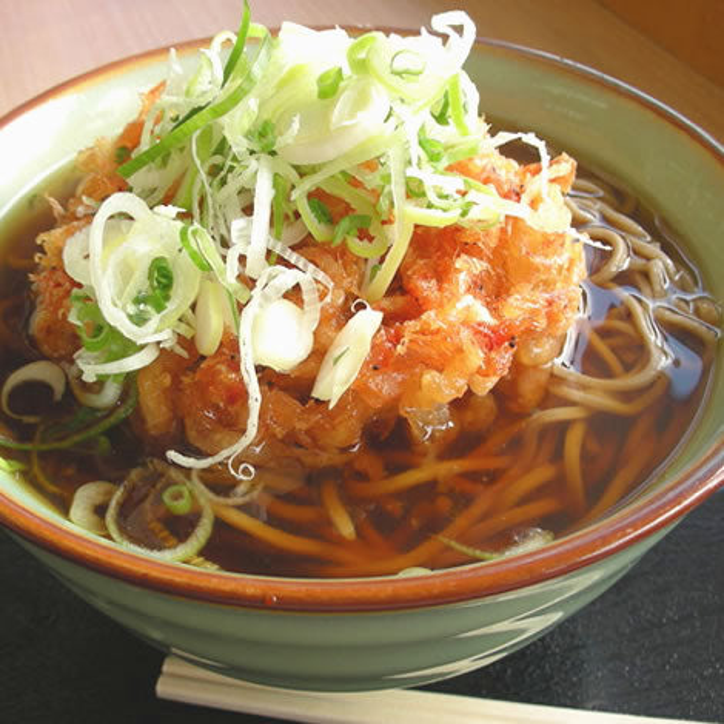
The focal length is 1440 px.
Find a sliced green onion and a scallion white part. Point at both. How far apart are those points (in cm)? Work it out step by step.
Sliced green onion: at (201, 116), depth ≈ 33.5 cm
Scallion white part: at (176, 550), depth ≈ 33.4 cm
Offset in the image plane ≈ 10.1 cm
Depth offset = 33.5 - 33.4 = 0.1 cm
Straight-line distance = sqrt(offset in the image plane^2 + depth offset^2) = sqrt(10.1^2 + 0.1^2) = 10.1 cm
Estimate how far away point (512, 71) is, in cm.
42.4
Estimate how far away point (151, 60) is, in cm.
42.0
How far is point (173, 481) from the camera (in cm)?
34.9
